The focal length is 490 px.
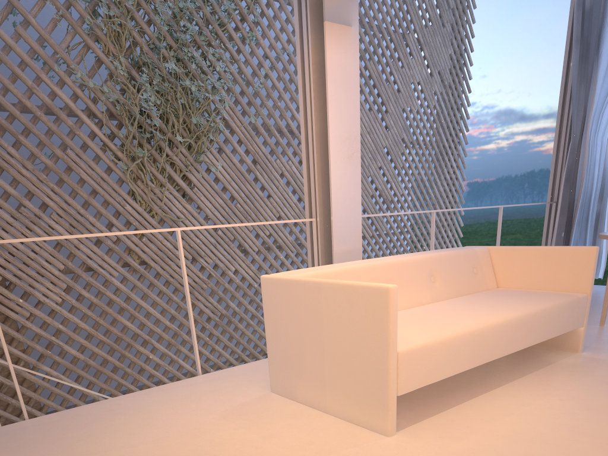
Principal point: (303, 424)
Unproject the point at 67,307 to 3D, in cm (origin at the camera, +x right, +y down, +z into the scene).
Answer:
(-196, -97, 405)

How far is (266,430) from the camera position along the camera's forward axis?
1.24 m

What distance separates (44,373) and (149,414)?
3202 millimetres

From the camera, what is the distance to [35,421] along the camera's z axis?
4.61 ft

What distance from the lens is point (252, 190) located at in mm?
3347

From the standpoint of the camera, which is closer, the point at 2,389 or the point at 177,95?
the point at 2,389

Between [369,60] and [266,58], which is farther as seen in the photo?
[369,60]

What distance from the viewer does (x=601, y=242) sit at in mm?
2773

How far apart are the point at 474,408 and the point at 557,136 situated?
7.94 feet

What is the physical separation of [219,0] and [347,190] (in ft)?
6.69

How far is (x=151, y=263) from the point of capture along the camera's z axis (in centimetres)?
297

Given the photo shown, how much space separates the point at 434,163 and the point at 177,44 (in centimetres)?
285

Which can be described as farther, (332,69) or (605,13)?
(605,13)

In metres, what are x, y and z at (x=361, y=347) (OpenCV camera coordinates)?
(0.13, -0.18, 1.14)

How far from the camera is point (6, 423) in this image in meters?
2.70

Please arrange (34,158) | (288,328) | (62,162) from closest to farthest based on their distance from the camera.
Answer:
(288,328), (34,158), (62,162)

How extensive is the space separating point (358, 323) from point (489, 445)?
402 mm

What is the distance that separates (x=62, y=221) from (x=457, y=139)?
4.16m

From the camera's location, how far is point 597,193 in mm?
2729

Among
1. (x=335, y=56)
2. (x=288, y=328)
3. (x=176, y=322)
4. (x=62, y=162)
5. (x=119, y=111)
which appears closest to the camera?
(x=288, y=328)

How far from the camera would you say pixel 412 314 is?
140 cm

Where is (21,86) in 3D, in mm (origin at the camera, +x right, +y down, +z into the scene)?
(-2014, -2406, 3478)

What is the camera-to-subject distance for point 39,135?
241 cm
